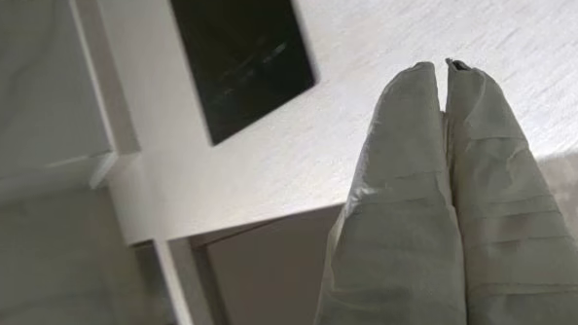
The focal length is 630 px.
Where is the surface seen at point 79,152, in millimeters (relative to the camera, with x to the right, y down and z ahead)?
(-372, -21, 1194)

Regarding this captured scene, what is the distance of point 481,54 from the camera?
315 mm

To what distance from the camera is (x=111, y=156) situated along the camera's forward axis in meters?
1.21

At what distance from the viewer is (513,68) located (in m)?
0.30

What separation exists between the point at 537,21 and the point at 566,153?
6.5 centimetres

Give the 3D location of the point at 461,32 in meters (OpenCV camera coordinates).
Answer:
(0.093, -0.070, 0.323)

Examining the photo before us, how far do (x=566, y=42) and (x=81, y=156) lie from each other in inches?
41.48

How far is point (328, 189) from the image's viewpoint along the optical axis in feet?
1.77

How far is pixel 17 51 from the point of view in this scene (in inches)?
46.99

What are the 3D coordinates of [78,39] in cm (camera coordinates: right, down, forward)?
(-39.1, -23.5, 123.2)

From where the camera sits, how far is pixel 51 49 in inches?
47.67

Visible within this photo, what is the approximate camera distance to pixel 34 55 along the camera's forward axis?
1201mm

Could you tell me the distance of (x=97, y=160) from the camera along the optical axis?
120.8 cm

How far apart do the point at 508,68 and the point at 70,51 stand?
3.503 feet

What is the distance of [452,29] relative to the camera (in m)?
0.33
